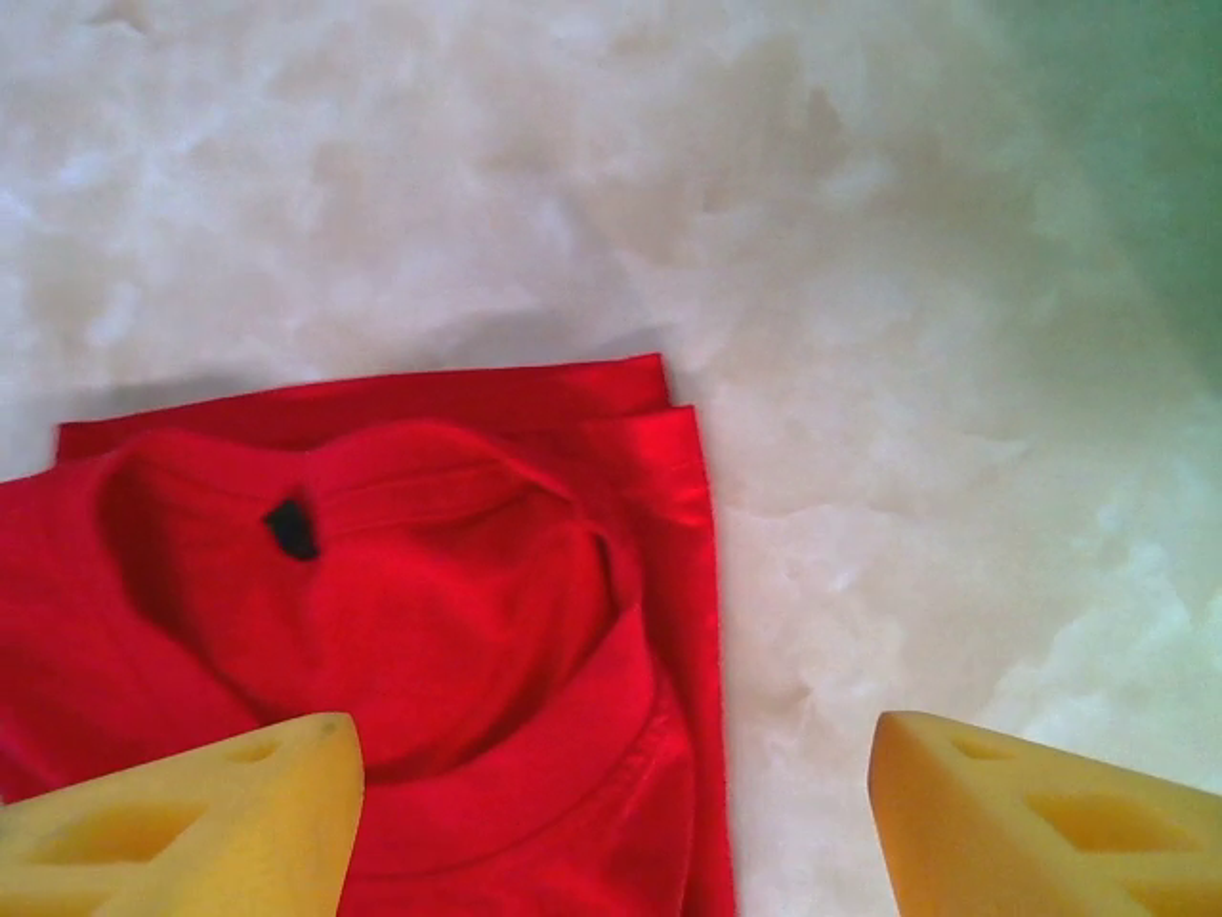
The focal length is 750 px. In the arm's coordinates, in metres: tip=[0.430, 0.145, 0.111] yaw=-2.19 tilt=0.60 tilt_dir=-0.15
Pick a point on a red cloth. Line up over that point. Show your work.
Red cloth: at (503, 602)
Going straight down, the gripper lands at: (728, 639)
Error right in the image: about -0.048 m
Error up in the image: about 0.010 m
Image right, in the arm's axes = (cos(yaw), sin(yaw)) = (cos(-2.19), sin(-2.19)) = (-0.580, -0.814)
Image up, in the arm's axes = (-sin(yaw), cos(yaw)) = (0.814, -0.580)
Move = error right * image right + error up * image up = -0.048 * (-0.580, -0.814) + 0.010 * (0.814, -0.580) = (0.036, 0.033) m
Target = tip + move = (0.430, 0.145) + (0.036, 0.033) = (0.466, 0.178) m
Distance to move = sqrt(0.036^2 + 0.033^2) = 0.049 m
Already lined up (within 0.02 m)? 0.049 >= 0.02, so no
